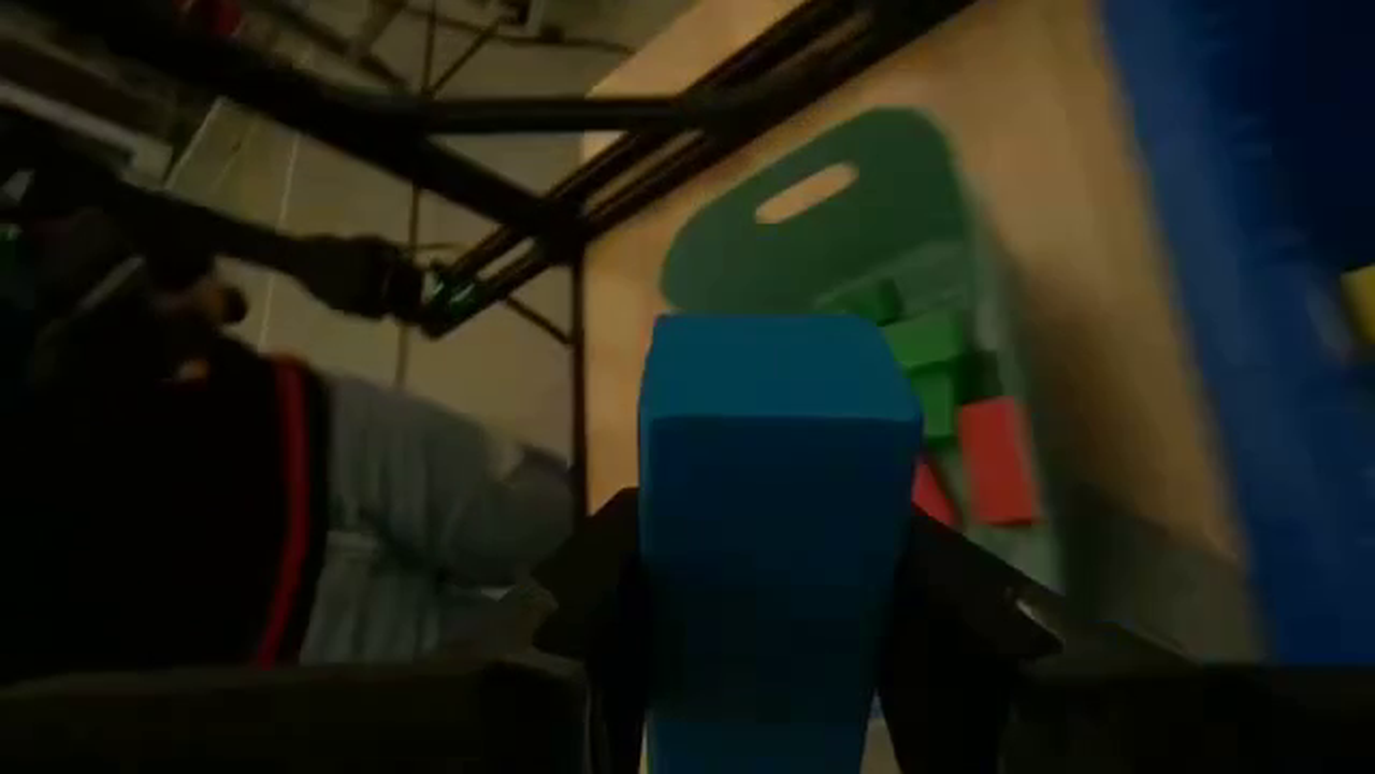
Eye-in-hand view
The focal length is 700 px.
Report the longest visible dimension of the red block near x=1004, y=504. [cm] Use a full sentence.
The longest visible dimension of the red block near x=1004, y=504 is 6.0 cm.
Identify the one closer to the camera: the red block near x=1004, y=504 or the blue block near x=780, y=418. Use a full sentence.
Comparing the red block near x=1004, y=504 with the blue block near x=780, y=418, the nearer to the camera is the blue block.
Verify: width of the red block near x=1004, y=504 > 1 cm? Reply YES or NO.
YES
